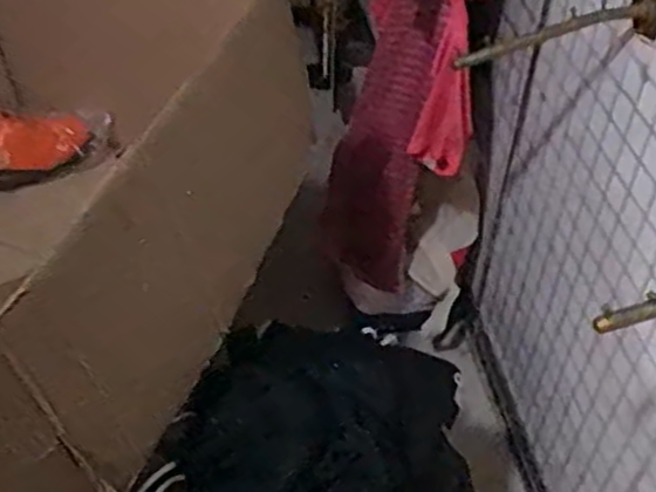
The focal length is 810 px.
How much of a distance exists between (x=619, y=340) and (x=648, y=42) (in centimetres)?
42.3

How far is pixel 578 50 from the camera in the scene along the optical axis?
4.061 feet

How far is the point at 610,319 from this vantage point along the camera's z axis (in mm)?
725

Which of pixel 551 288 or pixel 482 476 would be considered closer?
pixel 551 288

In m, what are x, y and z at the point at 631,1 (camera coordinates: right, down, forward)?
(0.383, -0.308, 1.046)

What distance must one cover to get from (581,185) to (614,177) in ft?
0.344

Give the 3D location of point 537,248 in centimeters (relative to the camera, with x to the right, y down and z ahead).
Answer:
(37.3, 0.5, 147.2)

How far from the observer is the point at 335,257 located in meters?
1.699

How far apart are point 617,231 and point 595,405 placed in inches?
12.04

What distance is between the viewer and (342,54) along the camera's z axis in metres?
2.456

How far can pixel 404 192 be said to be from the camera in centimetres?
150.9

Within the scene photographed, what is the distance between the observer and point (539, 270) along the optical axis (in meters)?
1.466

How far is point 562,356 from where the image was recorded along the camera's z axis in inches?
56.83

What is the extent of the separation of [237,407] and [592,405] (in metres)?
0.722

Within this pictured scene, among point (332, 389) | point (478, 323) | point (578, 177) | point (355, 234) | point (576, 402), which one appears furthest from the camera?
point (478, 323)

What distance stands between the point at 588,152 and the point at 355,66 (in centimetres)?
134.6

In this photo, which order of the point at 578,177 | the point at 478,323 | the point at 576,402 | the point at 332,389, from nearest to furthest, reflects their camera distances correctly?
the point at 332,389 → the point at 578,177 → the point at 576,402 → the point at 478,323

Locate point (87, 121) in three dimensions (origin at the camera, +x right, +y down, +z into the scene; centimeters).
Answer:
(-35.2, -18.2, 117.2)

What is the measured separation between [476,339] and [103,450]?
3.923ft

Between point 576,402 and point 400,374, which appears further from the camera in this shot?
point 576,402

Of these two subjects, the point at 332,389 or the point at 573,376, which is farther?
the point at 573,376

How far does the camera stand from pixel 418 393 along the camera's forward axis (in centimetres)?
96.2

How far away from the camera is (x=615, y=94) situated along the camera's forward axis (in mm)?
1138
